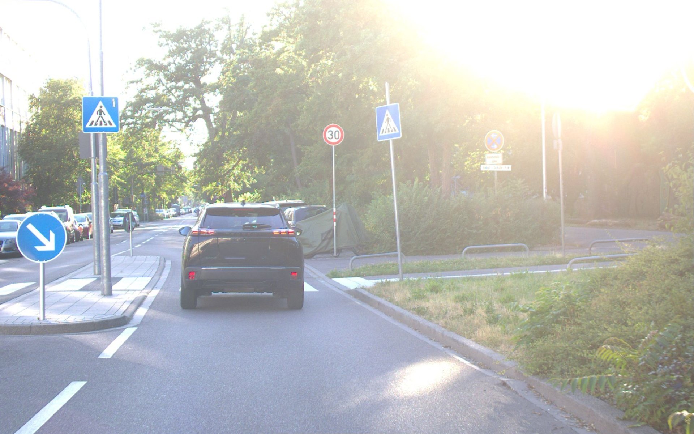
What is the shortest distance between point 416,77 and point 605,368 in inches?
996

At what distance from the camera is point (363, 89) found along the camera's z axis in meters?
41.4

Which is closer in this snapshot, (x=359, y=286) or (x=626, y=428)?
(x=626, y=428)

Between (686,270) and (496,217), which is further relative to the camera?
(496,217)

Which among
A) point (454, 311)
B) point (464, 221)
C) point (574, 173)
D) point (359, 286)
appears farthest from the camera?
point (574, 173)

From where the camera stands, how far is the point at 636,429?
7.54 meters

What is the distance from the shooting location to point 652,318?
29.7ft

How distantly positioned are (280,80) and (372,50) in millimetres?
14902

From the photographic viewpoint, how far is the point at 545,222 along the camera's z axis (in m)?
34.7

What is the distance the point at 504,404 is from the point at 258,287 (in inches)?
341

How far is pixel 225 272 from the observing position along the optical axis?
1683cm

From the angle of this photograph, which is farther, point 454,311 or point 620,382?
point 454,311

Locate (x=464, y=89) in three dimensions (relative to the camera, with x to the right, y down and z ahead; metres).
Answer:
(3.33, -3.38, 34.35)

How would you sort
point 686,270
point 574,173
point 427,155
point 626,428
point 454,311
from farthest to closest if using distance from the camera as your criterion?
point 574,173, point 427,155, point 454,311, point 686,270, point 626,428

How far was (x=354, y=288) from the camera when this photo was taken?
22.4 m

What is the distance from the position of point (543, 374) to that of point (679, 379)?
172cm

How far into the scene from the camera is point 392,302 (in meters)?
17.5

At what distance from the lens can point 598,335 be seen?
9.55m

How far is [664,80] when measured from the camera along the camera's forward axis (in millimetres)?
55400

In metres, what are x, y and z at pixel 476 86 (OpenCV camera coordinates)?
(3.65, -3.45, 34.25)

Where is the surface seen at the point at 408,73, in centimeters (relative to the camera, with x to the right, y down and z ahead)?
(175, -376, 3384)

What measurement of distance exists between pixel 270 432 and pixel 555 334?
11.5ft

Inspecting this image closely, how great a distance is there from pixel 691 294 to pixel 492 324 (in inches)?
163
